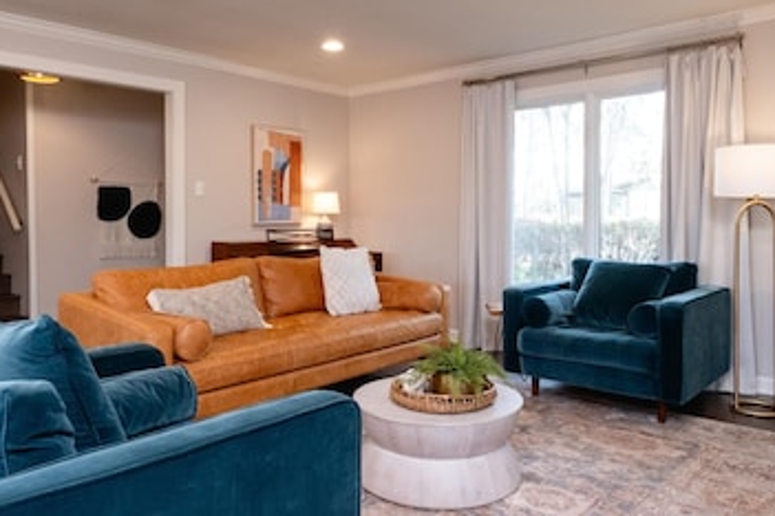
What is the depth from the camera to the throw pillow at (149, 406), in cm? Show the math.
Edge pixels: (113, 408), (195, 386)
Actual size across the view ~ 25.9 cm
Size in pixels = sqrt((195 - 113)**2 + (408 - 386)**2) = 85 px
Focal length ~ 640 px
Distance from the camera = focal length * actual size / size in pixels = 640 * 25.9 / 85 = 195.0 cm
